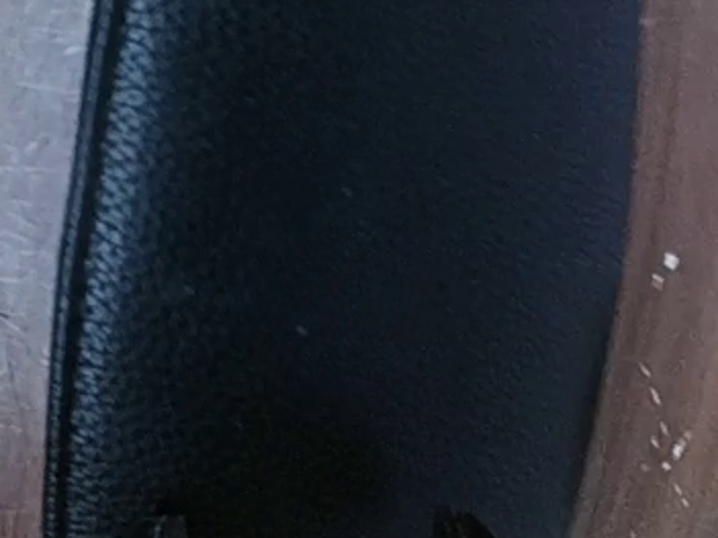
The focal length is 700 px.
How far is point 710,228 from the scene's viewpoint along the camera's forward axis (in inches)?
6.14

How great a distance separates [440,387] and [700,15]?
11.1 centimetres

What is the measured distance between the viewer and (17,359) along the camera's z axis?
0.131 metres

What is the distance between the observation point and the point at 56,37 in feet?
0.407

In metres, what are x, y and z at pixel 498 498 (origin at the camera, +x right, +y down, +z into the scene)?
(0.028, 0.047, 0.135)

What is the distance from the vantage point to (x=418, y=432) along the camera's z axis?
4.74 inches

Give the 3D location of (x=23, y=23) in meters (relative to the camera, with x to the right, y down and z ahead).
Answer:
(-0.068, -0.048, 0.122)

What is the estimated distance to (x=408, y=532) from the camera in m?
0.123

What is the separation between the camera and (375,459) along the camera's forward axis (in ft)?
0.385

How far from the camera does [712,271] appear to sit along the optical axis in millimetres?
158

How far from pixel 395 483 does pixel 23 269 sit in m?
0.083

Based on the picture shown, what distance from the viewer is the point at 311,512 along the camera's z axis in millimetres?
114

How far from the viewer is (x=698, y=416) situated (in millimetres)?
162

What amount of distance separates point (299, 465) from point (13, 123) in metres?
0.086

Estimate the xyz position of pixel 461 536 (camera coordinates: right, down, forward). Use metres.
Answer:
(0.014, 0.036, 0.089)
